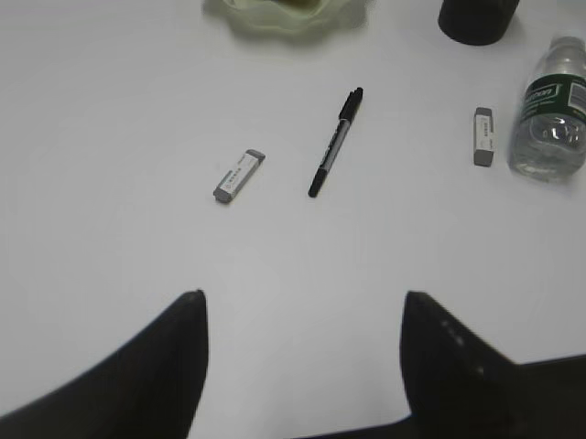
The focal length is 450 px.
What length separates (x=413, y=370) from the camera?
0.108 m

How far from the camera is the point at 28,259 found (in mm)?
367

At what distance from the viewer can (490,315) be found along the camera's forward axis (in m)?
0.343

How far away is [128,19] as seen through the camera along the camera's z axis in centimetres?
53.2

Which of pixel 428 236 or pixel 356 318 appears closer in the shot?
pixel 356 318

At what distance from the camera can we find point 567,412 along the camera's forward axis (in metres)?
0.067

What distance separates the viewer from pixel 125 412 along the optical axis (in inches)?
2.70

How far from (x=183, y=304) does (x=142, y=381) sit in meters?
0.032

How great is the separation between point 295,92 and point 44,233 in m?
0.268

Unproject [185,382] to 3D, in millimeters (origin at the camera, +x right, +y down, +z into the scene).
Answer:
(-24, 40, 100)

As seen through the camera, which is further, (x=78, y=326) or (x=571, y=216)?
(x=571, y=216)

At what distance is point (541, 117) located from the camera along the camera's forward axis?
384 millimetres

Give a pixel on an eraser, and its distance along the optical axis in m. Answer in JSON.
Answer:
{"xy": [239, 175], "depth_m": 0.401}

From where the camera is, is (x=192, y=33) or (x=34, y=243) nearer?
(x=34, y=243)

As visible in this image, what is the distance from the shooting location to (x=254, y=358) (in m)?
0.325

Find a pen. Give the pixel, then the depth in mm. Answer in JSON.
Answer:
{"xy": [336, 140], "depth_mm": 426}

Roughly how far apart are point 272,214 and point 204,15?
11.36 inches

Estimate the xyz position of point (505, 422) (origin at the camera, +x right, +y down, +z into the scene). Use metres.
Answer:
(0.030, 0.031, 0.065)

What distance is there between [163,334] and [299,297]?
26.3 cm

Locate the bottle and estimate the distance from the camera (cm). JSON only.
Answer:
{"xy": [551, 123], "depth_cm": 37.7}
